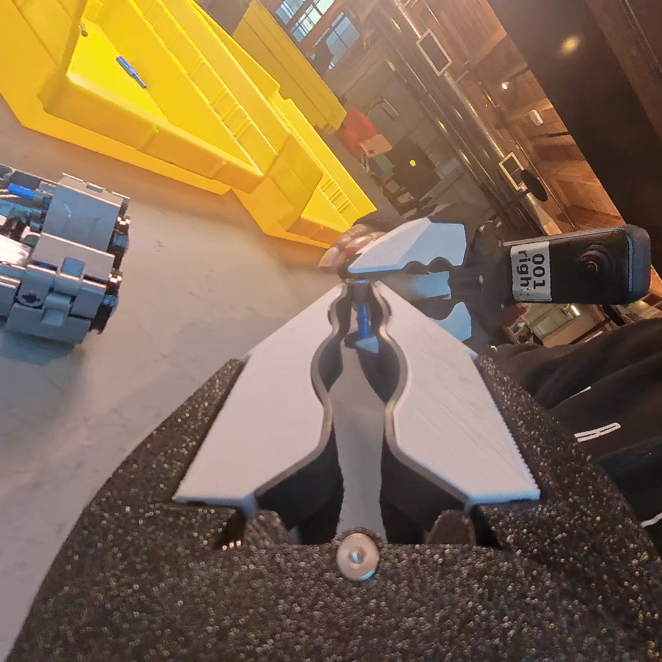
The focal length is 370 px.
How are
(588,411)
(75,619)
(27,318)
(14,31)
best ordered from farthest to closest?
1. (588,411)
2. (14,31)
3. (27,318)
4. (75,619)

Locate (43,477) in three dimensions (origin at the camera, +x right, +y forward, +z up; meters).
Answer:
(-0.101, 0.145, -0.053)

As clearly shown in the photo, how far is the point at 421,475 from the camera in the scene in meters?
0.067

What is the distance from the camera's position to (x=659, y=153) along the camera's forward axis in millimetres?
3066

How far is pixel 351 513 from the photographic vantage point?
24.9 centimetres

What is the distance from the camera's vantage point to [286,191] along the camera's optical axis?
417mm

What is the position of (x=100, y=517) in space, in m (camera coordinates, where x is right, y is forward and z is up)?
(-0.037, 0.065, -0.031)

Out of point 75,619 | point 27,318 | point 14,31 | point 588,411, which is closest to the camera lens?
point 75,619

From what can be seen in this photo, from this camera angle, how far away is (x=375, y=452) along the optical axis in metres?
0.320

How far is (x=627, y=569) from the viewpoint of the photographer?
50 millimetres

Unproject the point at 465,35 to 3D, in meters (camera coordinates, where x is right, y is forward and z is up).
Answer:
(1.816, 4.545, 3.865)

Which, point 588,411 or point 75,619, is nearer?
point 75,619

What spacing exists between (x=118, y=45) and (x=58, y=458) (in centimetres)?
50.5

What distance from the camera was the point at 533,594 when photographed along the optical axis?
1.81 inches

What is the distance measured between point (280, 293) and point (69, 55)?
0.717 ft

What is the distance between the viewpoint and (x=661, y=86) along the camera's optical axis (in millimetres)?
2765

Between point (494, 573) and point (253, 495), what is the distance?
0.131ft

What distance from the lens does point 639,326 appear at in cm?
33.2

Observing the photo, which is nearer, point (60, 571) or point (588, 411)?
point (60, 571)

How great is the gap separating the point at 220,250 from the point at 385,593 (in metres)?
0.332

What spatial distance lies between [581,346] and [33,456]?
438mm

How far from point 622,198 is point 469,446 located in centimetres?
491.5
